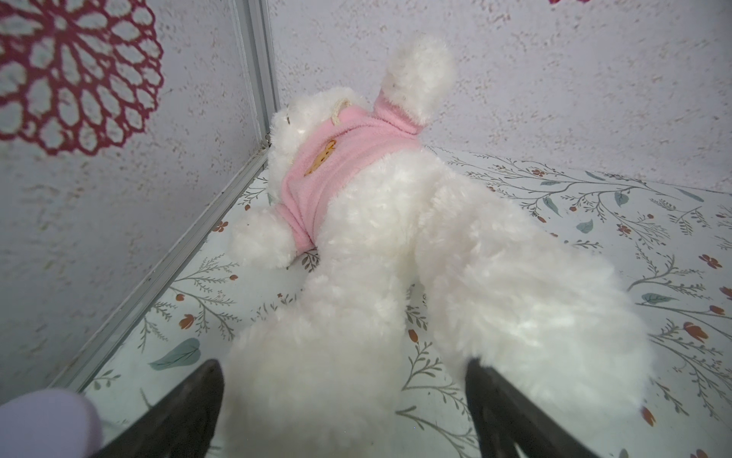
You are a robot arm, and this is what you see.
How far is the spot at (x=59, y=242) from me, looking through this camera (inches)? about 8.1 in
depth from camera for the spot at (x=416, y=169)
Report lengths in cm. about 16.3 cm
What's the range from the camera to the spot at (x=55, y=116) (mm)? about 190 mm
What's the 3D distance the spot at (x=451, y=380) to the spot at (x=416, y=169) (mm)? about 137 mm
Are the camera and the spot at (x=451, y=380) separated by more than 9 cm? yes
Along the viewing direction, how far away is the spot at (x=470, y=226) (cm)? about 12.0 cm
